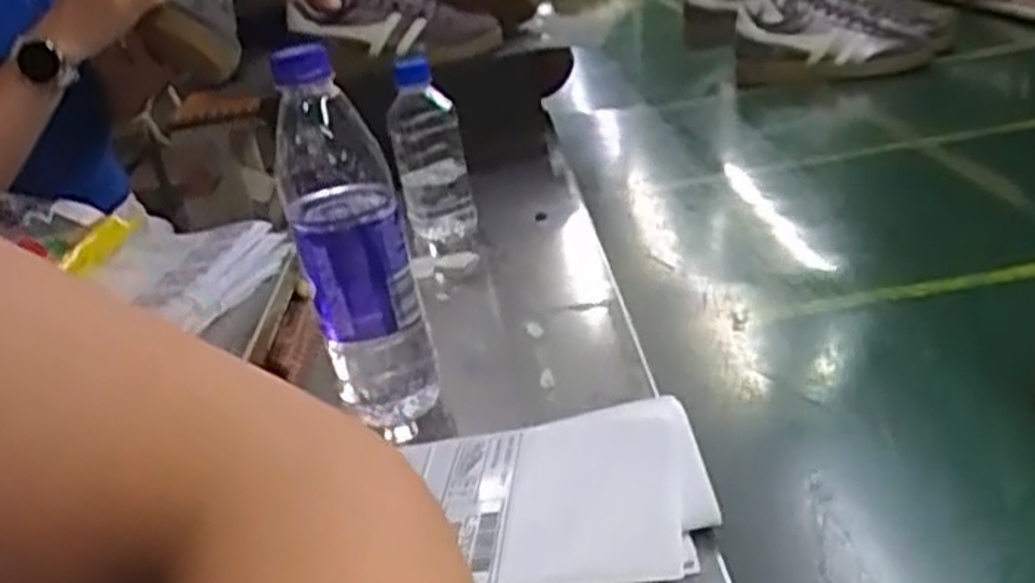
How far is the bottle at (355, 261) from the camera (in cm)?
57.5
